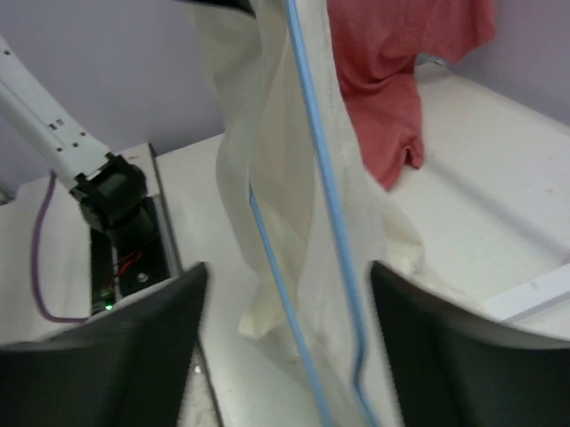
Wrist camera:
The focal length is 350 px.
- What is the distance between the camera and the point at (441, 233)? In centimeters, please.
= 49.0
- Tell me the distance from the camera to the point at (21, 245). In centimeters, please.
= 58.9
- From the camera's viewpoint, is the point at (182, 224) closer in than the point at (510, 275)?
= No
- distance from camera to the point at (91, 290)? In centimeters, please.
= 50.3
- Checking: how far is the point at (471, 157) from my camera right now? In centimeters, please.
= 59.6
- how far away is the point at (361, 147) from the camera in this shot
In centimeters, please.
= 64.1
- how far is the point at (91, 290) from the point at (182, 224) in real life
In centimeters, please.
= 16.3
